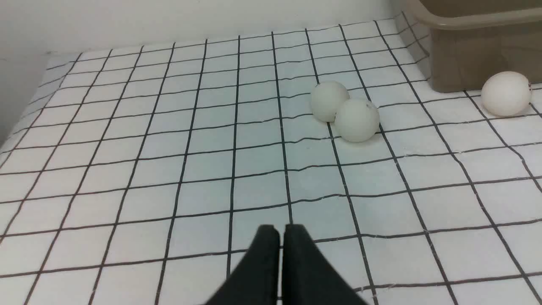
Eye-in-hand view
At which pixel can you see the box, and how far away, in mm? (478, 51), 343 mm
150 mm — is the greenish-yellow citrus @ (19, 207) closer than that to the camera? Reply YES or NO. not in the image
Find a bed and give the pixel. not found
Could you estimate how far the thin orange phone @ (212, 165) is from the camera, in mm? thin orange phone not found
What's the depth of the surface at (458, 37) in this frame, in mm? about 330 mm
